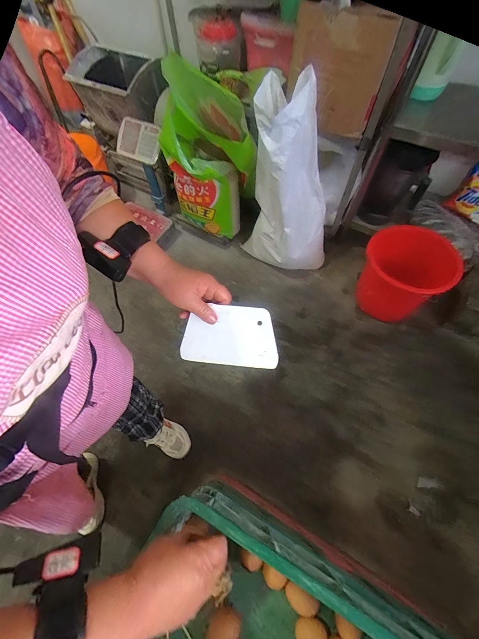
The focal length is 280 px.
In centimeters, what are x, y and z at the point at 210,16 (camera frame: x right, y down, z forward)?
(-10.0, -105.9, 96.3)

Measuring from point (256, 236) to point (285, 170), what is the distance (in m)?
0.43

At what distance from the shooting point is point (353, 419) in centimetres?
109.7

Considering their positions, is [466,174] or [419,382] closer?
[419,382]

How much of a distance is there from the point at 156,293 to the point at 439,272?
1.36 metres

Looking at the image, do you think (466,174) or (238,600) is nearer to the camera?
(238,600)

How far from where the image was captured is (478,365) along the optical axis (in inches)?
44.45

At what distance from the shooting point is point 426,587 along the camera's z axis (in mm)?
842

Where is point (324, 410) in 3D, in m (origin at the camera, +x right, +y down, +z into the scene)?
(0.342, 0.368, 1.113)

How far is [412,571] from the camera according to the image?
34.20 inches

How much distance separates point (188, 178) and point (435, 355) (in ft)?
4.10

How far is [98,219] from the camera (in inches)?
14.24

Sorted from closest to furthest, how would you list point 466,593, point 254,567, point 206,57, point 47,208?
point 47,208, point 254,567, point 466,593, point 206,57

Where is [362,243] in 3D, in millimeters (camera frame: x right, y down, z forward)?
(636, -392, 1421)

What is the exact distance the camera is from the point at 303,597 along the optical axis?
16.84 inches

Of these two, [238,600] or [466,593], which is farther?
[466,593]

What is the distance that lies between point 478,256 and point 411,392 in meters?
0.65

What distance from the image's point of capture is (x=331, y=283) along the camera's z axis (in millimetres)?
1393

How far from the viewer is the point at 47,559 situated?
0.26 meters

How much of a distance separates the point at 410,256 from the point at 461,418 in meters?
0.73

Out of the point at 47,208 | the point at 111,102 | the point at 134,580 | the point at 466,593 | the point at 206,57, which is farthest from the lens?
the point at 111,102

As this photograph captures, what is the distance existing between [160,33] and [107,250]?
156.2 cm

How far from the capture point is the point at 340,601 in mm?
314
